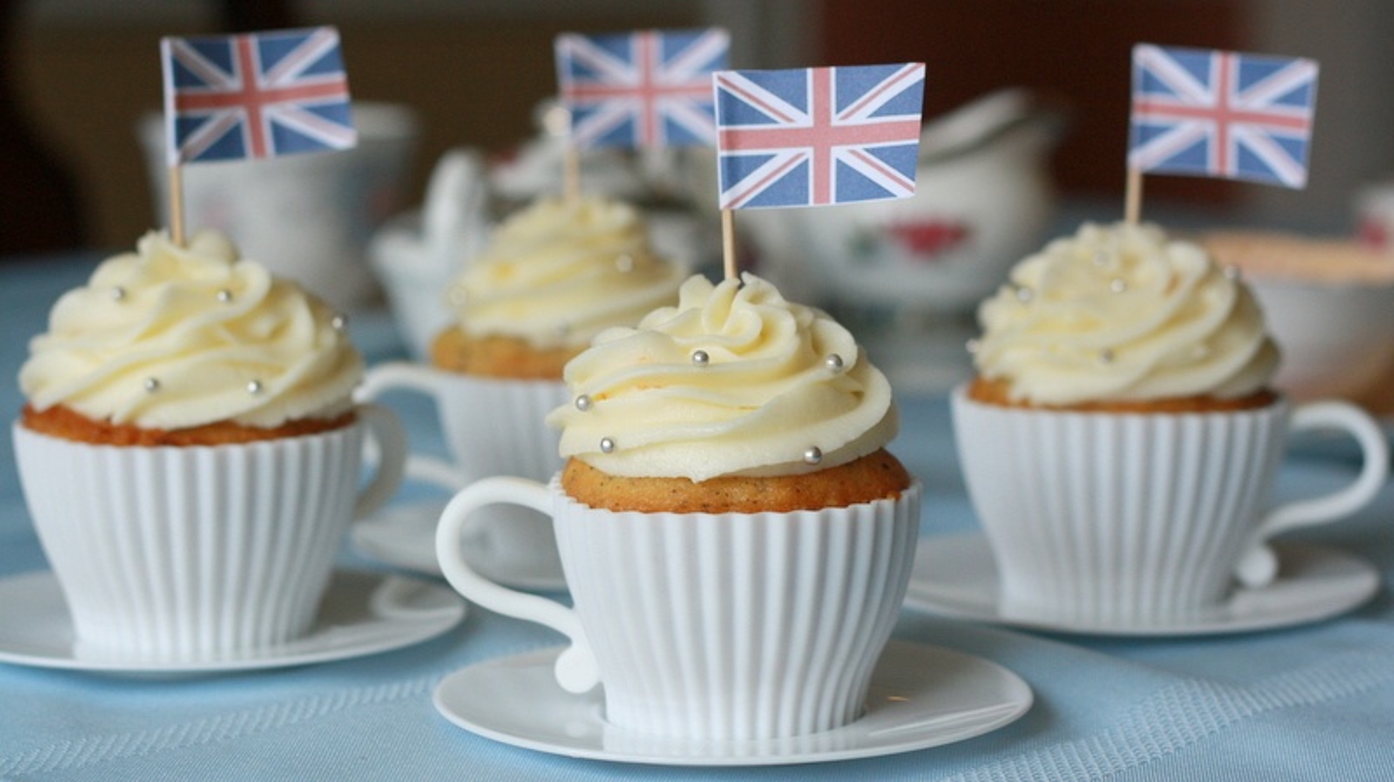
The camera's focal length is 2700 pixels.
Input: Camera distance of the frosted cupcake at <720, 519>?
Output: 516 mm
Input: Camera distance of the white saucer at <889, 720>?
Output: 536 mm
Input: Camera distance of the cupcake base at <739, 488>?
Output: 521 mm
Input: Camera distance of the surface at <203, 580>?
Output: 591 mm
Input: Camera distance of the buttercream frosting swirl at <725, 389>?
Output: 528 mm
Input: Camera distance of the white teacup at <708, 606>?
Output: 523 mm
